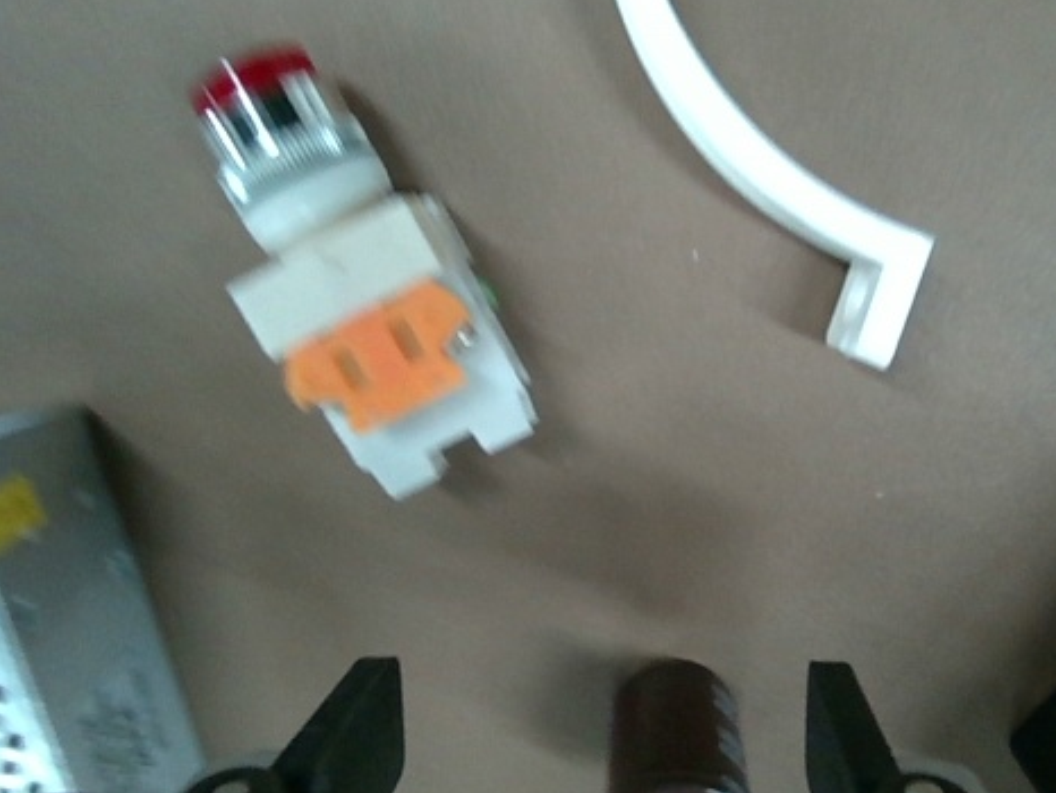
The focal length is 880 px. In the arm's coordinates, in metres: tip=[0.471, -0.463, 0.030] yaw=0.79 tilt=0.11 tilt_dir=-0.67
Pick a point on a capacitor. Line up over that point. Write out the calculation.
Capacitor: at (674, 785)
Spot straight below the gripper: (610, 634)
Error right in the picture ≈ 0.013 m
Error up in the picture ≈ -0.011 m
Picture right, in the arm's axes = (cos(yaw), sin(yaw)) = (cos(0.79), sin(0.79)) = (0.704, 0.710)
Picture up, in the arm's axes = (-sin(yaw), cos(yaw)) = (-0.710, 0.704)
Move = error right * picture right + error up * picture up = 0.013 * (0.704, 0.710) + (-0.011) * (-0.710, 0.704) = (0.017, 0.001) m
Goal = tip + move = (0.471, -0.463) + (0.017, 0.001) = (0.488, -0.462) m
Distance to move = sqrt(0.017^2 + 0.001^2) = 0.017 m
Lined up before the move (within 0.02 m)? 0.017 < 0.02, so yes
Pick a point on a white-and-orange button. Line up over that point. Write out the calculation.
White-and-orange button: at (361, 307)
Spot straight below the gripper: (610, 634)
Error right in the picture ≈ -0.041 m
Error up in the picture ≈ 0.079 m
Picture right, in the arm's axes = (cos(yaw), sin(yaw)) = (cos(0.79), sin(0.79)) = (0.704, 0.710)
Picture up, in the arm's axes = (-sin(yaw), cos(yaw)) = (-0.710, 0.704)
Move = error right * picture right + error up * picture up = -0.041 * (0.704, 0.710) + 0.079 * (-0.710, 0.704) = (-0.085, 0.027) m
Goal = tip + move = (0.471, -0.463) + (-0.085, 0.027) = (0.386, -0.436) m
Distance to move = sqrt((-0.085)^2 + 0.027^2) = 0.089 m
Lined up before the move (within 0.02 m)? 0.089 >= 0.02, so no
